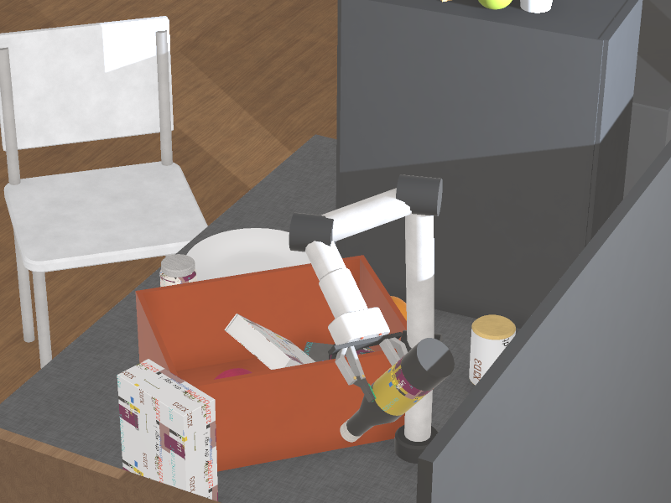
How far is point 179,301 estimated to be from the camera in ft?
10.117

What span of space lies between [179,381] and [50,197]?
1753 mm

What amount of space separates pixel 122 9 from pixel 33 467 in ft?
14.115

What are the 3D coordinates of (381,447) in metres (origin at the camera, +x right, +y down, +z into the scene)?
(0.074, 0.317, 2.973)

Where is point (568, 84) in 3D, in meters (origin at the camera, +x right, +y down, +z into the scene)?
(0.381, -0.274, 3.012)

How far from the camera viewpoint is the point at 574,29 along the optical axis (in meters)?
2.988

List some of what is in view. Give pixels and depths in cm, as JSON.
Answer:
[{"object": "can", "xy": [488, 343], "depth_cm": 306.2}]

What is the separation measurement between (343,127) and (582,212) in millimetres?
447

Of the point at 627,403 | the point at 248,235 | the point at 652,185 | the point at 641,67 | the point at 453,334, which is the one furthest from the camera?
the point at 641,67

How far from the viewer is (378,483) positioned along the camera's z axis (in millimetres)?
2891

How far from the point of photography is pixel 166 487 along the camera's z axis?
2.391 meters

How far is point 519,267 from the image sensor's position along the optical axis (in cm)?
321.8

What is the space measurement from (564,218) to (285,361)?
571 millimetres

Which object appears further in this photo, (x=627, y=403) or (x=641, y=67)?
(x=641, y=67)

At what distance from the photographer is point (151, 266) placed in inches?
199.33

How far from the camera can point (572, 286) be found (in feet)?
8.485

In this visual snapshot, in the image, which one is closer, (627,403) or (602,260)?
(602,260)

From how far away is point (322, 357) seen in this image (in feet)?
10.282
